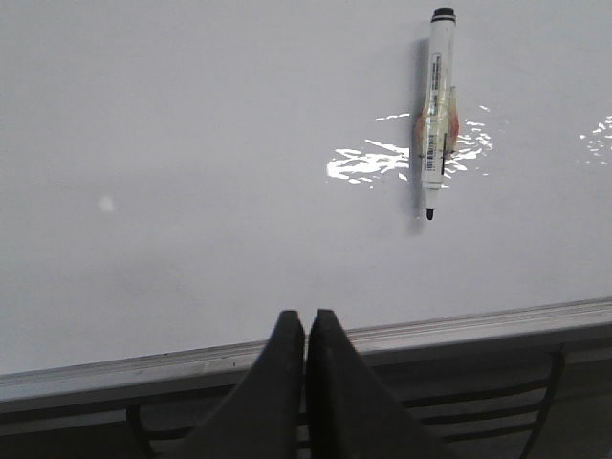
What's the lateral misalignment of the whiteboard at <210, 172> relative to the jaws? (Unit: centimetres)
left 6.3 centimetres

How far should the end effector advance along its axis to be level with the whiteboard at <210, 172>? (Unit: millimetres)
221 millimetres

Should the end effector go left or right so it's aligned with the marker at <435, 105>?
right

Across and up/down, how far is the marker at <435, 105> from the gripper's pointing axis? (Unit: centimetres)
right 8.7 centimetres and up 2.8 centimetres

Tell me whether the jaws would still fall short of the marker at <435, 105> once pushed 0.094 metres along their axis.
yes

